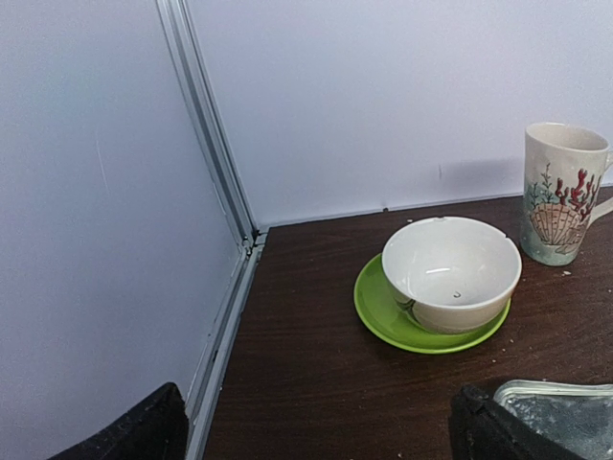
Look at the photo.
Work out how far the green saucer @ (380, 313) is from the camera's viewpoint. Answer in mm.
286 millimeters
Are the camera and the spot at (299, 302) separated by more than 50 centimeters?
No
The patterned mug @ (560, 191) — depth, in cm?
24.2 centimeters
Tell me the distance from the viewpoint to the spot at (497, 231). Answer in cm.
25.7 centimeters
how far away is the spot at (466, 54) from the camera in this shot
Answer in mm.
352 millimeters
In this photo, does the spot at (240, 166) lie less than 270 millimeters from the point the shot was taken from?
No
